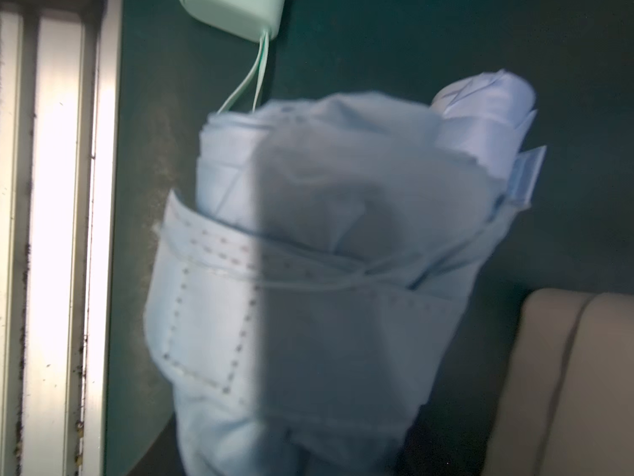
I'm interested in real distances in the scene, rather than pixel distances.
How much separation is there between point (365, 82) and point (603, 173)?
199 mm

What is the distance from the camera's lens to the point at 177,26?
5.81 inches

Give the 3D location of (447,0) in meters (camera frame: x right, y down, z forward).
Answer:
(0.086, -0.147, 0.195)

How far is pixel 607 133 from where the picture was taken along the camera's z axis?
0.241 m

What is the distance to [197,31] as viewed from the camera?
15.1 cm

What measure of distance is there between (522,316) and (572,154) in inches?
4.59

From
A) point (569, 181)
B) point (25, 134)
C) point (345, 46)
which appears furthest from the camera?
point (569, 181)

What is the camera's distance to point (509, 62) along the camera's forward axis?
0.695 feet

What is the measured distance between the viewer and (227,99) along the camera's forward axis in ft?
0.498

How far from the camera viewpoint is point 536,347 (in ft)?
0.694

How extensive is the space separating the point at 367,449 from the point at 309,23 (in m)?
0.195

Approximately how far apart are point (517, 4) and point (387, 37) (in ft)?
0.341

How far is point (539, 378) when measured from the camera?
205 mm

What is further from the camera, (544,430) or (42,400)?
(544,430)

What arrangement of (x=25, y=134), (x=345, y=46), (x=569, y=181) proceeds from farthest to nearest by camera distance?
(x=569, y=181)
(x=345, y=46)
(x=25, y=134)

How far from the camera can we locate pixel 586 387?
0.585ft

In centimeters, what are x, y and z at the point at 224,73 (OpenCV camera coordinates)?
(-5.4, -8.9, 15.6)

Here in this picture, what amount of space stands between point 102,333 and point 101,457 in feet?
0.214

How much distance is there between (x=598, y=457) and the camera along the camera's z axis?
0.166 m

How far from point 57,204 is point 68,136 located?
35 mm

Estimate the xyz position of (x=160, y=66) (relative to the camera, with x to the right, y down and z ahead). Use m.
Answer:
(-0.088, -0.090, 0.146)

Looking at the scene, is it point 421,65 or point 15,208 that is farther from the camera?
point 421,65

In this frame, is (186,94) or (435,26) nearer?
(186,94)
